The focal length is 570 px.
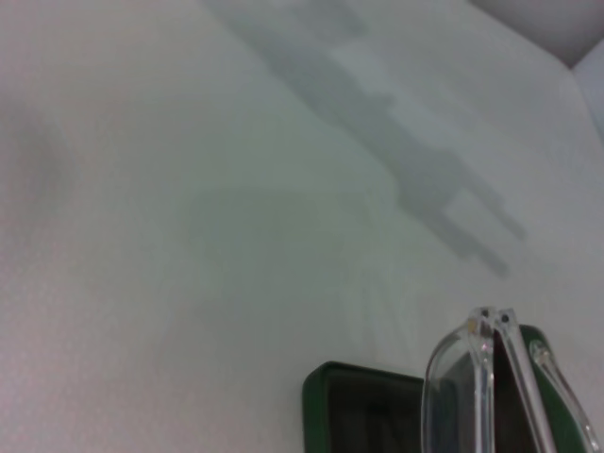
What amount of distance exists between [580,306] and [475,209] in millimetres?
94

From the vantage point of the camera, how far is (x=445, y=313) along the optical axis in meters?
0.31

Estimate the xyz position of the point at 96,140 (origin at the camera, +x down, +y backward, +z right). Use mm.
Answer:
(-38, -251, -92)

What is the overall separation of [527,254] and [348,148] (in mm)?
145

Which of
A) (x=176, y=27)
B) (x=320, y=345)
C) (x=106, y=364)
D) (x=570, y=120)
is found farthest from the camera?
(x=570, y=120)

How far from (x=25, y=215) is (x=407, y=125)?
0.27m

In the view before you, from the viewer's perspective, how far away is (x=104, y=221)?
229mm

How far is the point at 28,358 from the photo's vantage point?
0.609 ft

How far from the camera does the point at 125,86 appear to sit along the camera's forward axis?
0.917 feet

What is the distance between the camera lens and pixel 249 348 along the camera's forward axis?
0.760 feet

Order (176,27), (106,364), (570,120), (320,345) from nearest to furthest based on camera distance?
(106,364), (320,345), (176,27), (570,120)

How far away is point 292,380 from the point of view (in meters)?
0.23

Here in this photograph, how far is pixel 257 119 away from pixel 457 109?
8.51 inches

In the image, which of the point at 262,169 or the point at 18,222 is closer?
the point at 18,222

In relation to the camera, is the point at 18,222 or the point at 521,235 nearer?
the point at 18,222

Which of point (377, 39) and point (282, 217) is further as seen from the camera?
point (377, 39)

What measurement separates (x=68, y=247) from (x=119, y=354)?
0.05m

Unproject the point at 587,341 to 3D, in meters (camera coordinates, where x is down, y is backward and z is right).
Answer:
(0.071, -0.364, 0.176)

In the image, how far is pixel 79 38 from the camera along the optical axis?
28.4 cm

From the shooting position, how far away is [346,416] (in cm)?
22.4

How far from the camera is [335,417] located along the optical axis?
22.0cm

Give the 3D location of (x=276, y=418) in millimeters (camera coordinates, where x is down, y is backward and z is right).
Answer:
(73, -220, -12)

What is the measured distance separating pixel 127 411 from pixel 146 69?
17.6 centimetres
